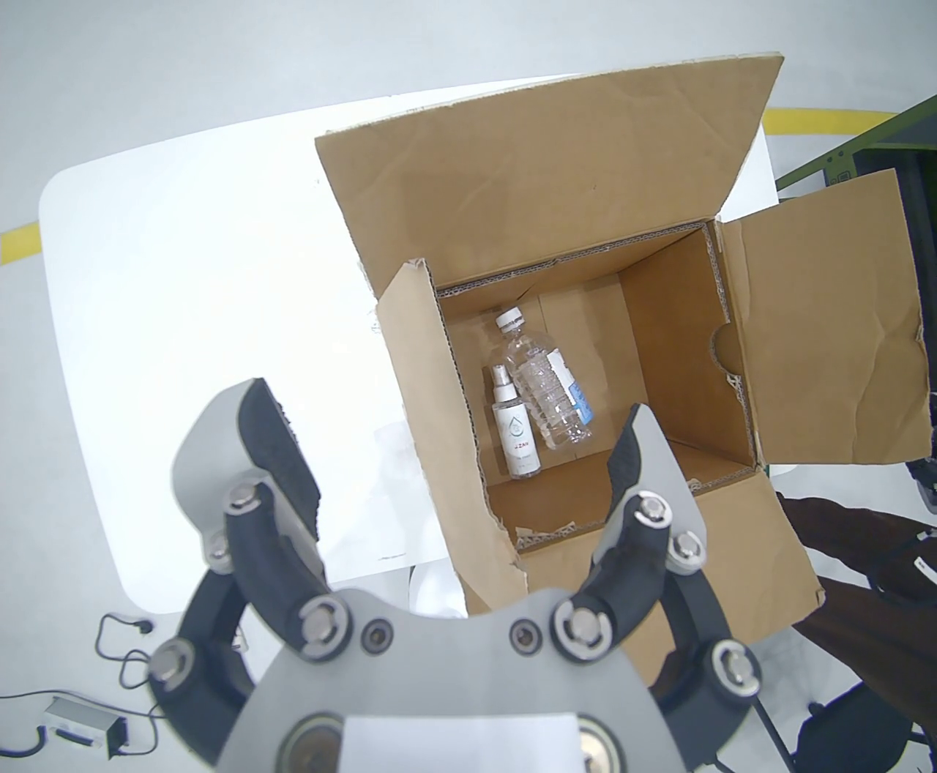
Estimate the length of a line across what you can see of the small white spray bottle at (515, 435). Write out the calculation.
Real size ≈ 14.0 cm
Endpoints: (498, 364), (526, 477)
Size in pixels = √((526 − 498)² + (477 − 364)²) = 116 px
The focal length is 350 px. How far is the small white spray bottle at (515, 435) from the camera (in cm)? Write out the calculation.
Depth = focal length × real size ÷ size in pixels = 350 × 14.0 ÷ 116 = 42.2 cm
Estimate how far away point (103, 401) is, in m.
0.414
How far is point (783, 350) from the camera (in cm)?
28.7
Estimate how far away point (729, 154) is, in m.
0.247
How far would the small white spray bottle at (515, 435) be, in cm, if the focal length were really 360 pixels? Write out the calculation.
Depth = focal length × real size ÷ size in pixels = 360 × 14.0 ÷ 116 = 43.4 cm
